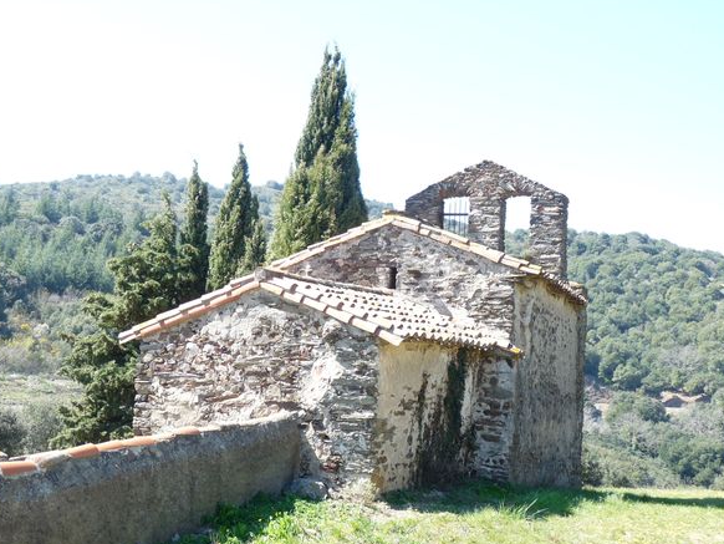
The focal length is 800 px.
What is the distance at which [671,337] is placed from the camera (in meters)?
57.9

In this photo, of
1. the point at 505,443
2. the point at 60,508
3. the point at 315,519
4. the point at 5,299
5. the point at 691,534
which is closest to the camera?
the point at 60,508

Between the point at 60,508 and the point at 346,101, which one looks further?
the point at 346,101

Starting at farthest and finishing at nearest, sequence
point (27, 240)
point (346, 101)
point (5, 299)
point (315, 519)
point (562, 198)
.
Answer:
point (27, 240) > point (5, 299) > point (346, 101) > point (562, 198) > point (315, 519)

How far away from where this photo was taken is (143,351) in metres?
11.4

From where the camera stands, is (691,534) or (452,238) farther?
(452,238)

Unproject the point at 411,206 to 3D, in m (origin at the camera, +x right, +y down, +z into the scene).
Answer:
(1.04, -1.39, 16.91)

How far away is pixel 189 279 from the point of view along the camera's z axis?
69.2 feet

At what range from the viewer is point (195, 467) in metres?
7.55

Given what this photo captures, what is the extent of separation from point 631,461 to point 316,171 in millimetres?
25270

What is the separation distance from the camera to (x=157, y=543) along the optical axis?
22.4 ft

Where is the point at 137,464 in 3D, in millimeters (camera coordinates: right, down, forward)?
(-1873, 1609, 6653)

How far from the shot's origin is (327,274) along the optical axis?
14.7 meters

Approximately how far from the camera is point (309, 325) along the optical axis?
33.8 ft

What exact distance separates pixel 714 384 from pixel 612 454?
1608 centimetres

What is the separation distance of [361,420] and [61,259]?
203ft

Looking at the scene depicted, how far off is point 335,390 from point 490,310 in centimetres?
435

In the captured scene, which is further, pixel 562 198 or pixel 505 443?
pixel 562 198

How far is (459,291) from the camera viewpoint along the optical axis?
13.7m

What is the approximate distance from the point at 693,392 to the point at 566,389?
40.2 metres

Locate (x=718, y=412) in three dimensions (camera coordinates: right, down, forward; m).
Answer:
(21.45, 8.46, 48.15)

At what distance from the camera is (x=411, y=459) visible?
1090 cm

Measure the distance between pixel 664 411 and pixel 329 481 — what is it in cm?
4727
